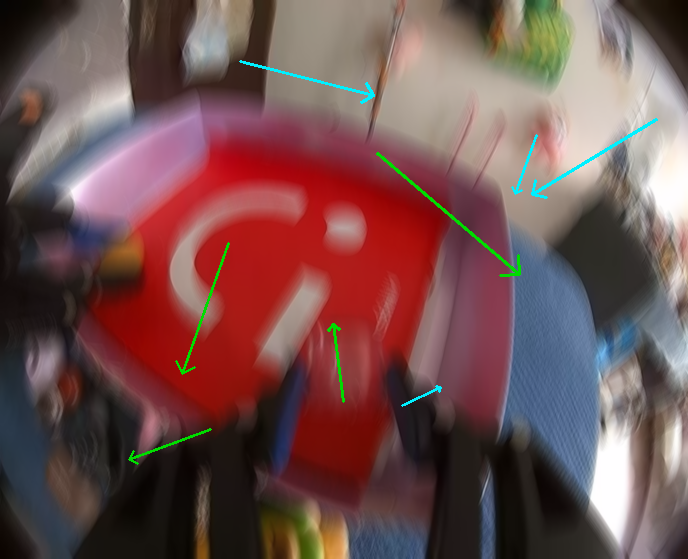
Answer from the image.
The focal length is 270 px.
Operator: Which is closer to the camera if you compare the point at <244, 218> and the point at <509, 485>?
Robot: the point at <509, 485>
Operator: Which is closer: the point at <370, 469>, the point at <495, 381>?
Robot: the point at <495, 381>
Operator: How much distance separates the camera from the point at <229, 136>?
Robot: approx. 218 mm
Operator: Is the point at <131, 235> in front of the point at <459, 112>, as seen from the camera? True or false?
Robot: true
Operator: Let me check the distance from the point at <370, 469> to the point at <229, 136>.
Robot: approx. 309 mm
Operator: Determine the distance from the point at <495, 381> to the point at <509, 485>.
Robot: approx. 53 mm
